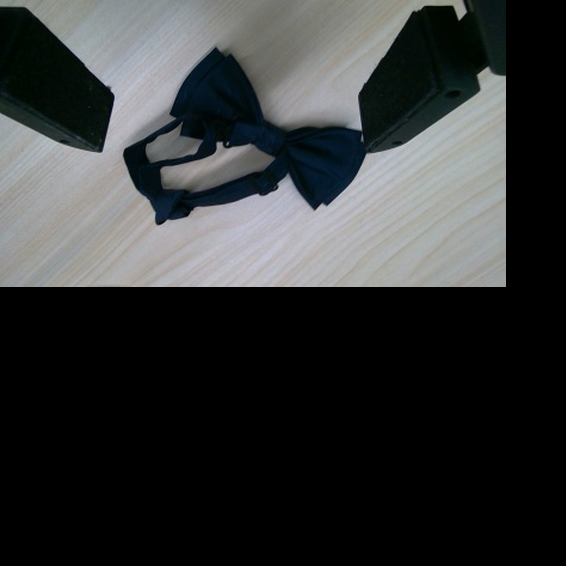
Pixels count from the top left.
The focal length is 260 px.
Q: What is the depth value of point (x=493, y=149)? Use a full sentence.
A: From where the picture was taken, point (x=493, y=149) is about 16.7 centimeters away.
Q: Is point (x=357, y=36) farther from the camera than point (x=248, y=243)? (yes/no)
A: No
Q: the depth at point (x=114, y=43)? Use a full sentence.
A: The z-distance from the camera to point (x=114, y=43) is 15.5 centimeters.
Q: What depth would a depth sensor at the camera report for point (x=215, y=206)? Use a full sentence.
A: The distance between the lens and point (x=215, y=206) is 17.5 centimeters.
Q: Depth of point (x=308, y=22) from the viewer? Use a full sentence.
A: The distance from the camera to point (x=308, y=22) is 15.3 centimeters.
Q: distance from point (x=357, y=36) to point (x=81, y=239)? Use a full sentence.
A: Point (x=81, y=239) lies at a distance from point (x=357, y=36) of about 22.7 centimeters.
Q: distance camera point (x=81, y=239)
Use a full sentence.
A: In camera coordinates, point (x=81, y=239) has a depth of 18.0 centimeters.
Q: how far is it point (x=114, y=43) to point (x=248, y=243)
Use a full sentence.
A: The distance separating point (x=114, y=43) and point (x=248, y=243) is roughly 15.5 centimeters.
